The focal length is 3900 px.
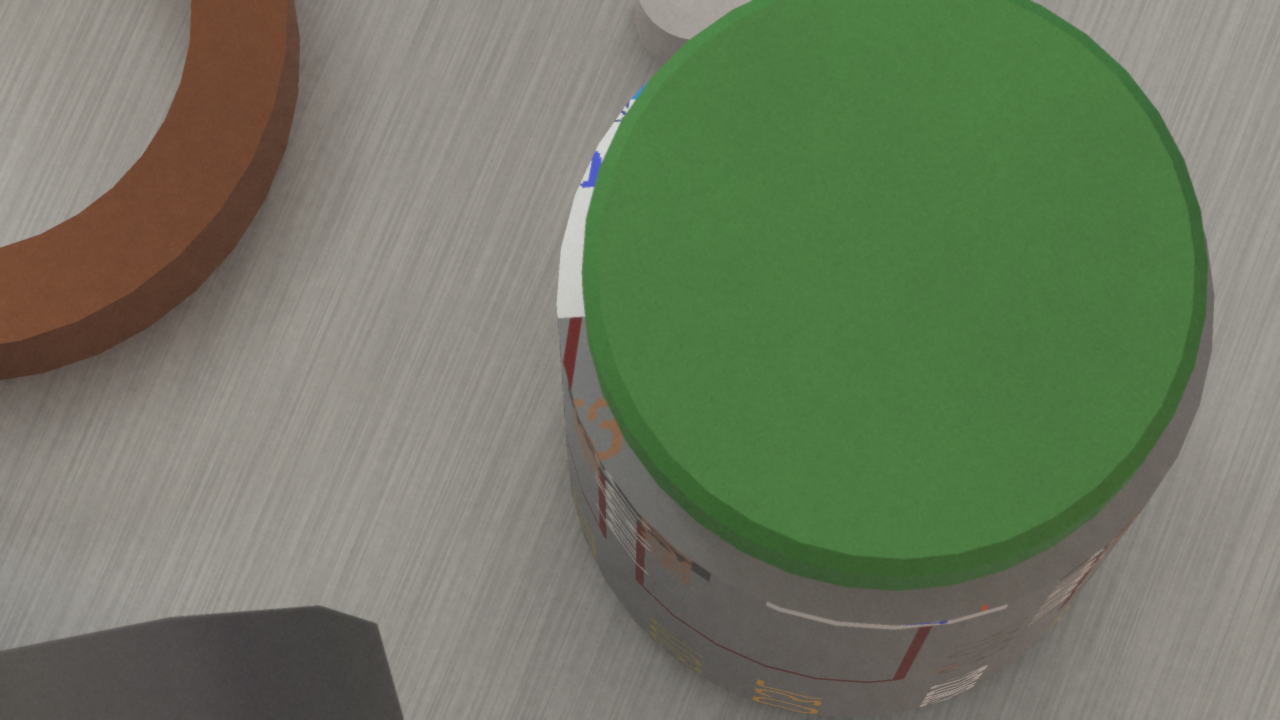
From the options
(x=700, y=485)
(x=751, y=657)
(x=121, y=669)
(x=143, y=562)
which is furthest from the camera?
(x=143, y=562)

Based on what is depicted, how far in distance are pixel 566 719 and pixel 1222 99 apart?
0.478ft

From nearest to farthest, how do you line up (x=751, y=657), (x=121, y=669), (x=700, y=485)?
(x=121, y=669) < (x=700, y=485) < (x=751, y=657)

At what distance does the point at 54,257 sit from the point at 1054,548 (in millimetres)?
176

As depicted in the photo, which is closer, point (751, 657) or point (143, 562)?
point (751, 657)

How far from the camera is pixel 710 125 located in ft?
1.638

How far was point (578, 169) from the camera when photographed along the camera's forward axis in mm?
626

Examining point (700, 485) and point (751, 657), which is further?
point (751, 657)

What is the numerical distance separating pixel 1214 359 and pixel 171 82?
0.568 feet

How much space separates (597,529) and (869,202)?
94 mm

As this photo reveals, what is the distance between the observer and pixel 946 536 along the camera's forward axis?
48.8 cm

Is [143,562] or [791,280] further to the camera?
[143,562]

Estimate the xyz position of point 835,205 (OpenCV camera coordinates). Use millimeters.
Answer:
(25, -20, 497)

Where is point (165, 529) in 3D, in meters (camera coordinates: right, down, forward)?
(-0.075, 0.027, 0.613)

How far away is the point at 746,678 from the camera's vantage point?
582mm

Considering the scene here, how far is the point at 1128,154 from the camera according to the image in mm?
499

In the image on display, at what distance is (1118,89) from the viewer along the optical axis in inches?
19.71

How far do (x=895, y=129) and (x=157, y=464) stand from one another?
6.52 inches

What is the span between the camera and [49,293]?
59.7 cm

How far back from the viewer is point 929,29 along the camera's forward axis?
50.2cm

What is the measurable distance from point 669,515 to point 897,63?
0.215ft

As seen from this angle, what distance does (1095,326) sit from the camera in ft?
1.621

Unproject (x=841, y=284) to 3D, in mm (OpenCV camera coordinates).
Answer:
(26, -10, 495)
